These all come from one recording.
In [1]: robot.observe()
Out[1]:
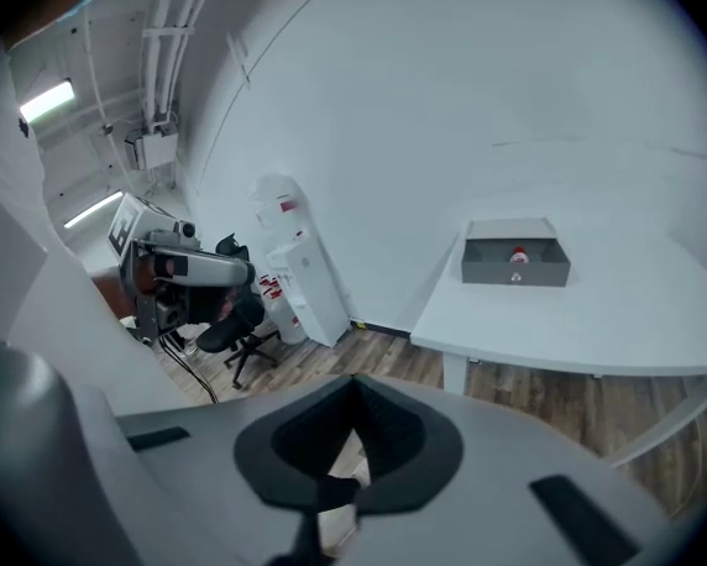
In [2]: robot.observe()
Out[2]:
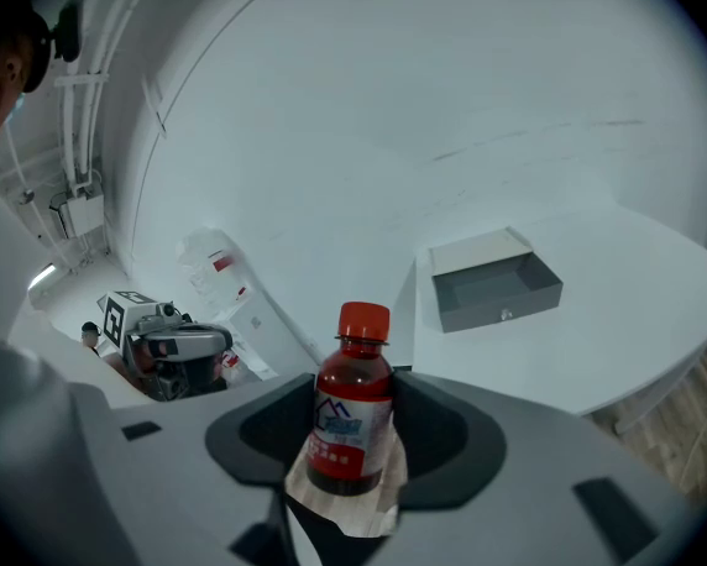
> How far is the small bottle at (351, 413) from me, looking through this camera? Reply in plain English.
Approximately 3.4 inches.
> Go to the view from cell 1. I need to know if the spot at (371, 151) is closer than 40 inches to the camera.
Yes.
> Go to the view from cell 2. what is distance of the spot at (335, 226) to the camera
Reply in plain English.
The spot at (335, 226) sits about 27.8 inches away.
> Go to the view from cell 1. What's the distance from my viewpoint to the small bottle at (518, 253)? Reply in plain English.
The small bottle at (518, 253) sits about 13.1 inches away.
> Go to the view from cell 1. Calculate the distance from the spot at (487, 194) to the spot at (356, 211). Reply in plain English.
Just about 23.7 inches.
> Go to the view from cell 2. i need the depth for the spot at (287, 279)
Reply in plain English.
About 36.3 inches.
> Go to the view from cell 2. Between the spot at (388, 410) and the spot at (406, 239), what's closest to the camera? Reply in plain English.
The spot at (388, 410) sits closer.
